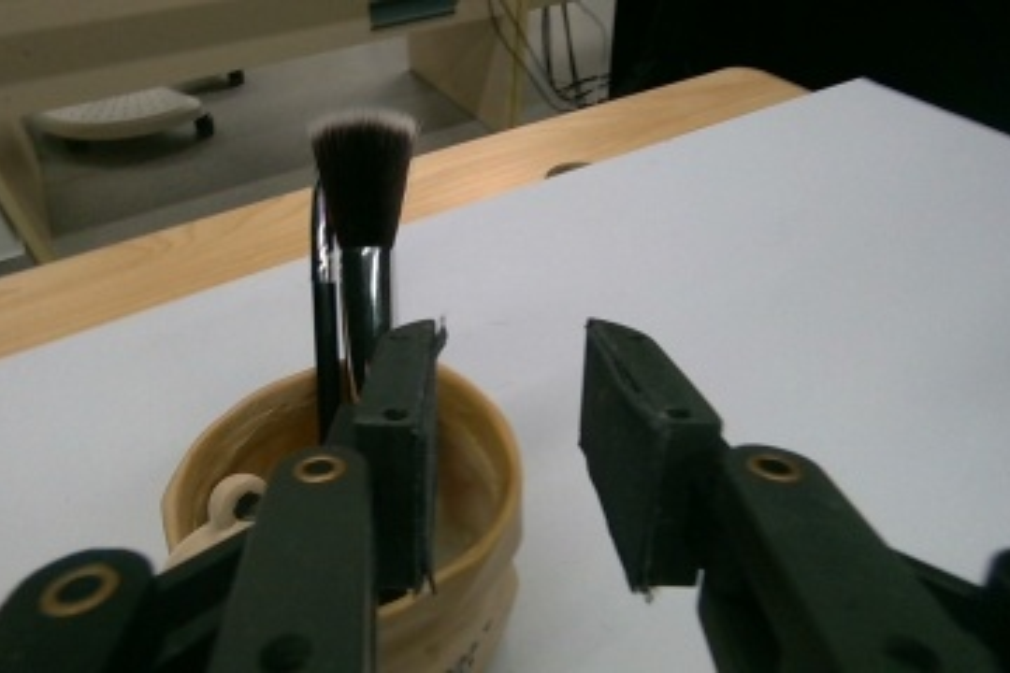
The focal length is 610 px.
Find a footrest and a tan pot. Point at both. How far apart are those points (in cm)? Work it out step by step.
Footrest: at (127, 113), depth ≈ 155.0 cm
Tan pot: at (472, 464), depth ≈ 15.5 cm
Offset across the image ≈ 102.8 cm
Depth offset = 155.0 - 15.5 = 139.5 cm
Distance = √(offset across the image² + depth offset²) = √(102.8² + 139.5²) = 173.3 cm
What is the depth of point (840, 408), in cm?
24.0
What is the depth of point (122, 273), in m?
0.337
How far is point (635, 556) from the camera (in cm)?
8.4
